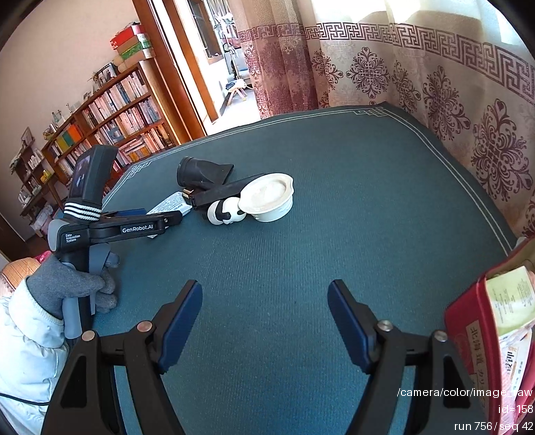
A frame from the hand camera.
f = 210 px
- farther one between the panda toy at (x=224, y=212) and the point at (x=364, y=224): The panda toy at (x=224, y=212).
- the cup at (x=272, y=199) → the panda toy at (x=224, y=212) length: 5.7 cm.
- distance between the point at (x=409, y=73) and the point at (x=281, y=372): 47.7 cm.
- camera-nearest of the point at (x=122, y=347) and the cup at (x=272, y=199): The point at (x=122, y=347).
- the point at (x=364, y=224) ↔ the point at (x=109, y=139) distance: 202.4 cm.
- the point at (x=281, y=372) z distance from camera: 12.7 cm.
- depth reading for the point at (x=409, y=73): 25.7 cm.
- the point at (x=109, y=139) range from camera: 138.8 cm.
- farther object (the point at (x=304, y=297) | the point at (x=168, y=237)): The point at (x=168, y=237).
